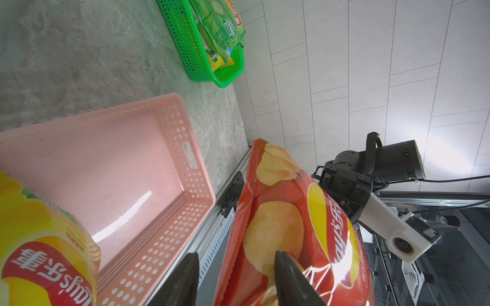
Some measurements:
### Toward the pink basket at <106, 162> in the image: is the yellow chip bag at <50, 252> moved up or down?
Up

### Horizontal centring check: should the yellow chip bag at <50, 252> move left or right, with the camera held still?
Right

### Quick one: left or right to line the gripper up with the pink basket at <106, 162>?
Left

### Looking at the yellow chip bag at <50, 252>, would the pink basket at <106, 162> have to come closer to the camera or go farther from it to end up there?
Closer

